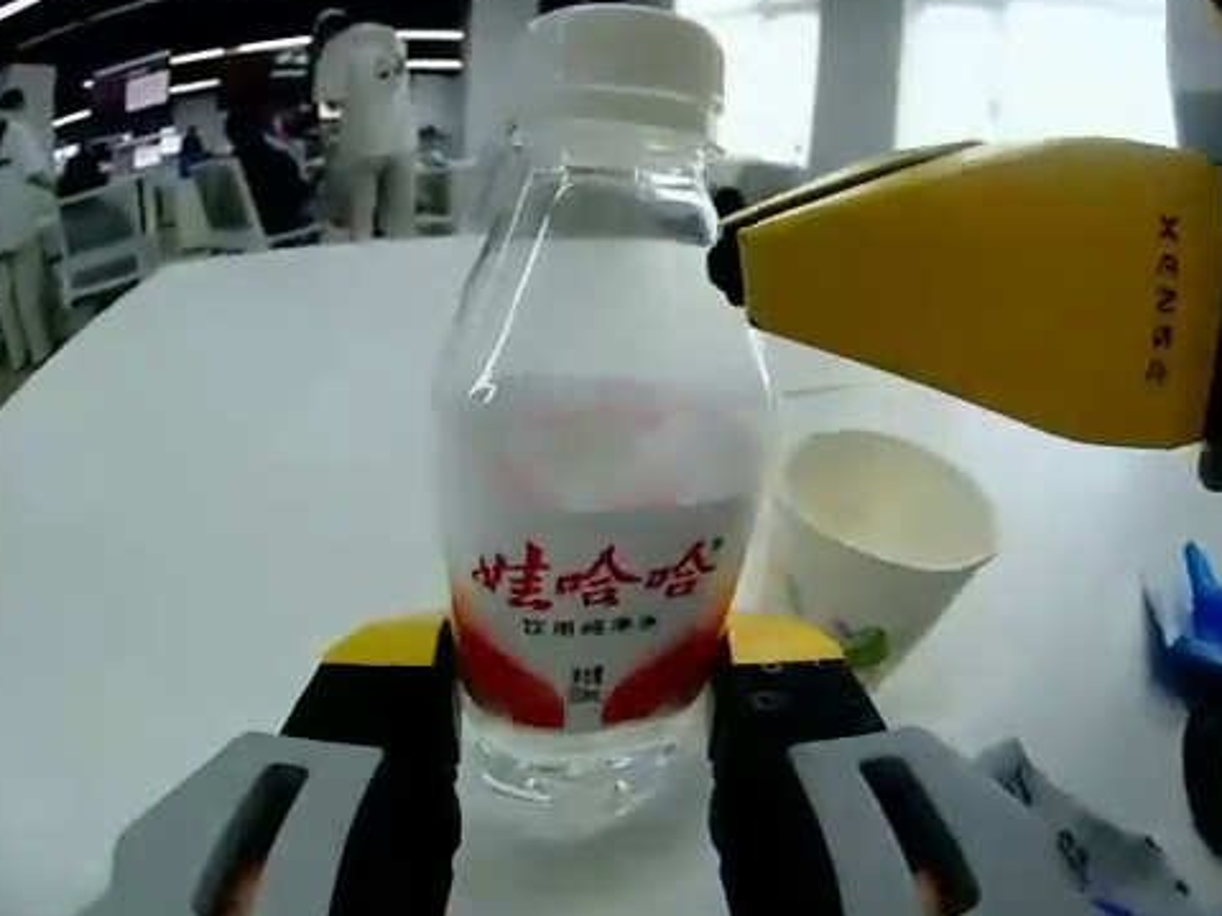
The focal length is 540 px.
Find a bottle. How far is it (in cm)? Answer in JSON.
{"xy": [600, 384], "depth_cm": 6.6}
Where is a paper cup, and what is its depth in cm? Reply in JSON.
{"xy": [883, 529], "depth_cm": 14.4}
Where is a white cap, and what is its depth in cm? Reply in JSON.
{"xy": [600, 62], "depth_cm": 6.0}
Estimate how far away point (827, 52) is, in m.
2.476
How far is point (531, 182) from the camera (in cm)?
6.6
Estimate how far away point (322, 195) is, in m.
2.285
